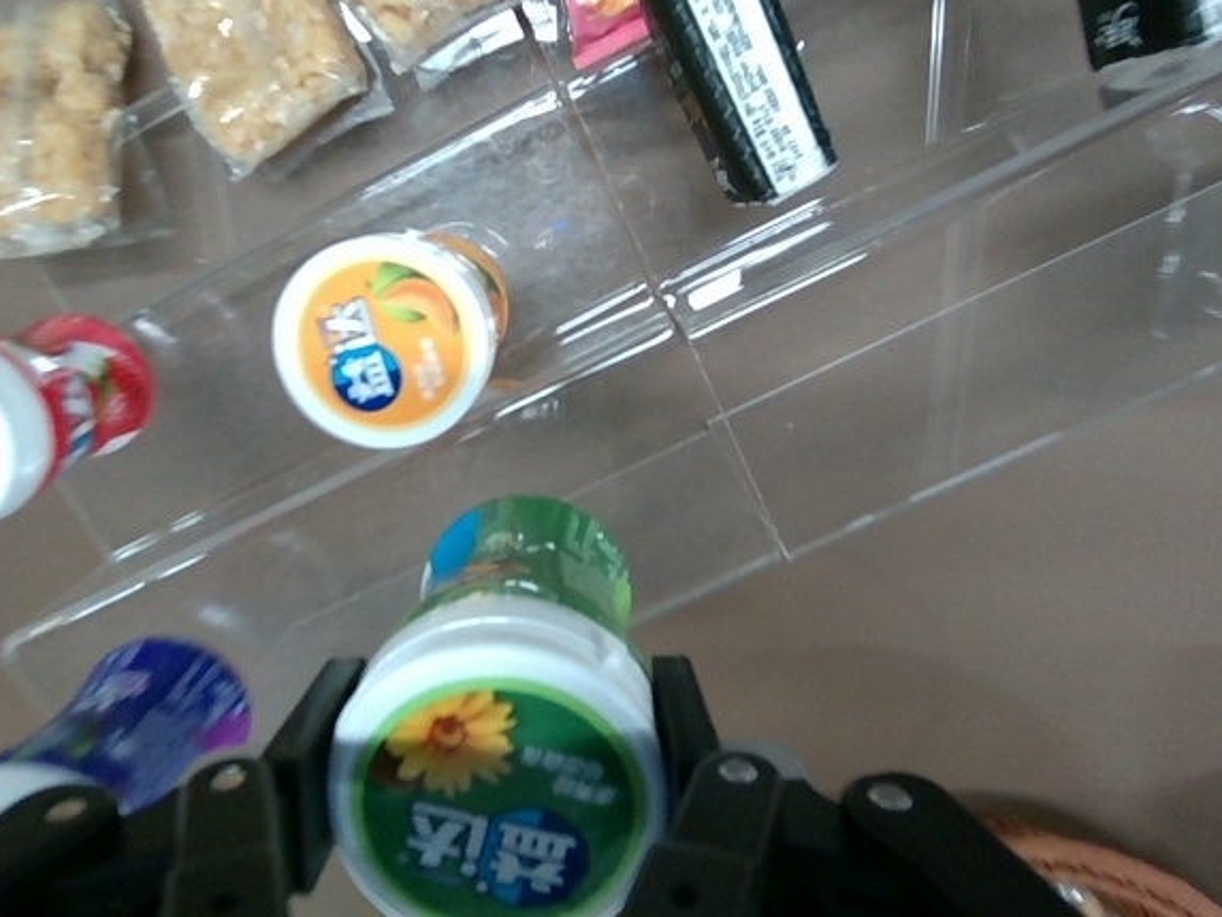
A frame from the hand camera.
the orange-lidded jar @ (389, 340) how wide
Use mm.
around 58 mm
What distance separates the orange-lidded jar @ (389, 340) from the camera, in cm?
around 20.7 cm
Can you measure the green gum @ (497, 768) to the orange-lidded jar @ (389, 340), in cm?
around 11.5 cm
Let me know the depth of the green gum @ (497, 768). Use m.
around 0.124 m
